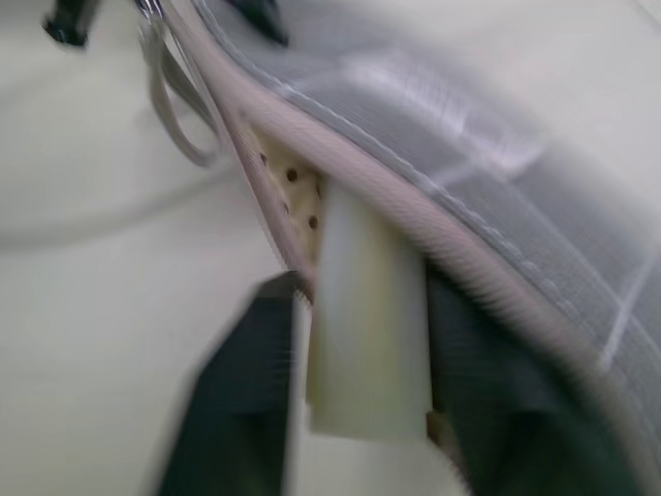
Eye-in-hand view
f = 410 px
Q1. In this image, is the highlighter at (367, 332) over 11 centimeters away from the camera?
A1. no

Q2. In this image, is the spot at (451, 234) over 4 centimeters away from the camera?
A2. yes

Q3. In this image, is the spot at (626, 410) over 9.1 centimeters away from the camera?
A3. no

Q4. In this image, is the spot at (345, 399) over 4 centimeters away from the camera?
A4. yes

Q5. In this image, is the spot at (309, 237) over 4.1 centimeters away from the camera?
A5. yes

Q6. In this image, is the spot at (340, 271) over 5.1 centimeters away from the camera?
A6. yes

